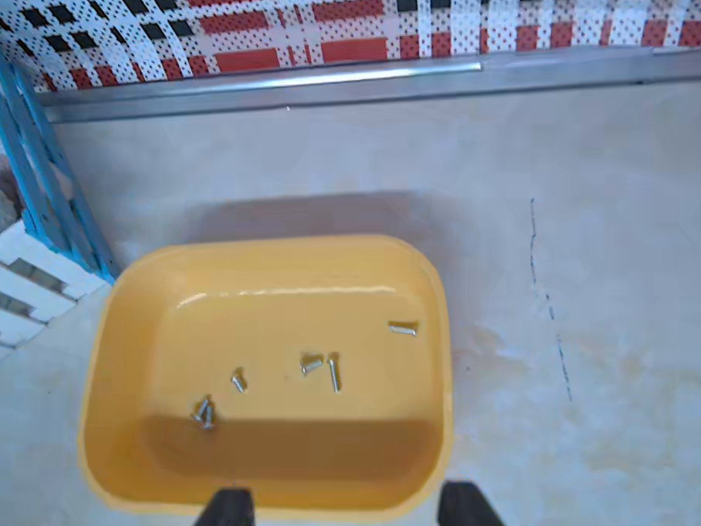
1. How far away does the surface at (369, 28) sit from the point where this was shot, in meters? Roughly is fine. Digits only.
0.49
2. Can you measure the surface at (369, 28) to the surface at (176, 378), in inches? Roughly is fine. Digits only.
13
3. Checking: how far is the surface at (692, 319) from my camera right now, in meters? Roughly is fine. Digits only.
0.37
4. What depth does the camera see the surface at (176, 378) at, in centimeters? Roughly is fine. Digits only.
41
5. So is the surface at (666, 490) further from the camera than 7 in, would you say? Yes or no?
Yes.
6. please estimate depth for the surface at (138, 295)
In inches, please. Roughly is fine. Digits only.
15
